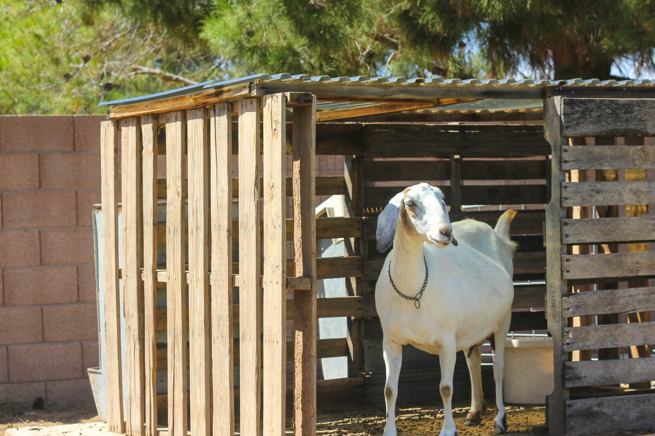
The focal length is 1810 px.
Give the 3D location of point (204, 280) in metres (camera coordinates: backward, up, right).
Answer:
(-11.39, -0.39, -0.77)

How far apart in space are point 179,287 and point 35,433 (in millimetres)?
1967

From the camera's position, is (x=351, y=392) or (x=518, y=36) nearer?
(x=351, y=392)

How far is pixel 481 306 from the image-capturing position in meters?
13.1

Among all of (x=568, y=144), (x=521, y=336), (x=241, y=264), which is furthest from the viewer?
(x=521, y=336)

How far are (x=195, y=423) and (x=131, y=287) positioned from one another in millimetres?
1424

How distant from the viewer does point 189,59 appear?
32.1 m

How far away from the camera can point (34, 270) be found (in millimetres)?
16013

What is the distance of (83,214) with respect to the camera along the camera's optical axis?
16.3 metres

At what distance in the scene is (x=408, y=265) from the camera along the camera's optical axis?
38.2 feet

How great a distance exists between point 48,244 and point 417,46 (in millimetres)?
5516

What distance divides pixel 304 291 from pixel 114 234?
8.95 ft

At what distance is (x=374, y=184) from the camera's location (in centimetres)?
1939

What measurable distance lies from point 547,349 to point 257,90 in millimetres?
4759

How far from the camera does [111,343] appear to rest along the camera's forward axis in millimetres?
13231

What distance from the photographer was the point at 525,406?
1536 centimetres

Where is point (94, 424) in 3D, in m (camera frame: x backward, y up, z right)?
(-13.86, -1.59, -1.78)

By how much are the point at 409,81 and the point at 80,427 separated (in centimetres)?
409

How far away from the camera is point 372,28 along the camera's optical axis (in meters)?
20.1

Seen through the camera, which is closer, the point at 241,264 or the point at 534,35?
the point at 241,264

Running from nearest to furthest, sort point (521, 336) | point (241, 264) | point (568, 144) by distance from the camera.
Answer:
point (241, 264), point (568, 144), point (521, 336)

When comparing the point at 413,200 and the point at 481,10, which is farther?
the point at 481,10

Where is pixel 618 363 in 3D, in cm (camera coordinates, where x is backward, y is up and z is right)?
(-1245, -100, 201)
